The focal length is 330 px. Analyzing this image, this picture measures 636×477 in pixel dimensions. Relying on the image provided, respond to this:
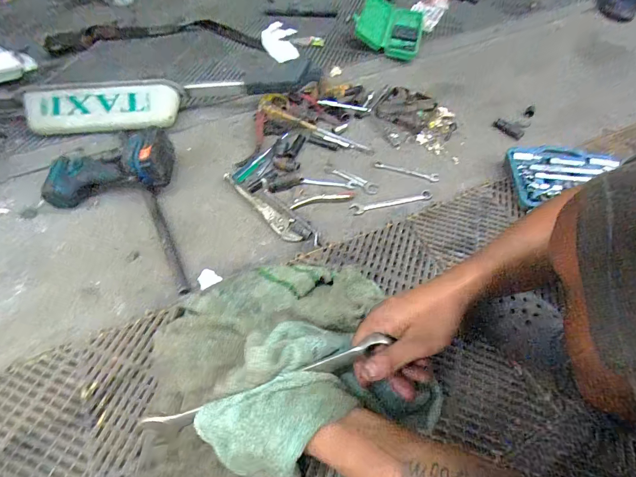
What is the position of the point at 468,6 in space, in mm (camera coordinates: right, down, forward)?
(480, -740, 1057)

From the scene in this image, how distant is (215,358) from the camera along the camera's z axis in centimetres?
43.4

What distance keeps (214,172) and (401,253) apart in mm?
444

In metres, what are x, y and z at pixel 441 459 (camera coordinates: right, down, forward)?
(0.097, 0.175, 0.261)

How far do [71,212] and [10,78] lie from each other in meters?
0.535

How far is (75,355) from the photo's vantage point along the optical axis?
50.3 cm

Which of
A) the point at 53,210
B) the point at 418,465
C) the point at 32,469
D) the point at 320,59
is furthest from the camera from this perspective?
the point at 320,59

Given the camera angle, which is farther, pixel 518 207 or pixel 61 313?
pixel 518 207

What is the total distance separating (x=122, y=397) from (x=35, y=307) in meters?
0.240

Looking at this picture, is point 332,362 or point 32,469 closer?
point 332,362

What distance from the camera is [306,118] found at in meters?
0.837

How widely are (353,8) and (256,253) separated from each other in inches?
29.94

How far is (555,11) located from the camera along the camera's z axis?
42.01 inches

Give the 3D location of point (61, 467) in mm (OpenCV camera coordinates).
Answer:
(-332, 296, 427)

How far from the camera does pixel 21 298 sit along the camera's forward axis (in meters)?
0.567

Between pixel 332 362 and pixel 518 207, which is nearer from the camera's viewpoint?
pixel 332 362

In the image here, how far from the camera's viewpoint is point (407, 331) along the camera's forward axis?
30.7 cm

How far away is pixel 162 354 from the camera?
0.466 meters

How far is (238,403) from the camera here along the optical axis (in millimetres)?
309

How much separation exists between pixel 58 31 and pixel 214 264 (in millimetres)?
910

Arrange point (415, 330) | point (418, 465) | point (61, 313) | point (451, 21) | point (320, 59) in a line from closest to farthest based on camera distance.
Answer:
point (418, 465) → point (415, 330) → point (61, 313) → point (320, 59) → point (451, 21)

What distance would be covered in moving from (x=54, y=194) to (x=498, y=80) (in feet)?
3.713

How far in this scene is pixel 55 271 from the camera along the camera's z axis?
59.8 centimetres
